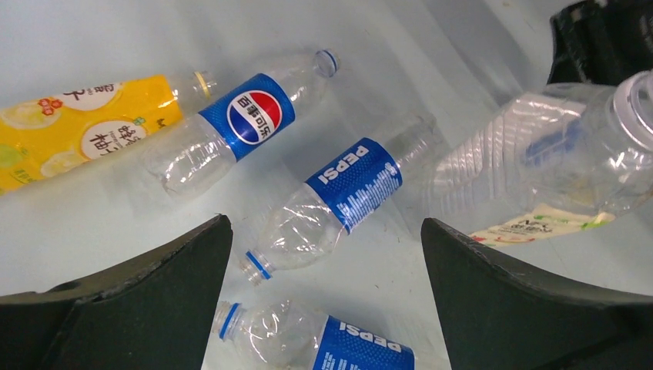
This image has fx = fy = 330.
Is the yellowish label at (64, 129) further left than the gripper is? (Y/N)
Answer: Y
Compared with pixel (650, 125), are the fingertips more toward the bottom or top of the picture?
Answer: Bottom.
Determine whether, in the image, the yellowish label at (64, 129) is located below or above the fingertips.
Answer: Above.
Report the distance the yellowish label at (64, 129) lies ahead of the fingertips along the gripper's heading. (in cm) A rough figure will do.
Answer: Approx. 13 centimetres.
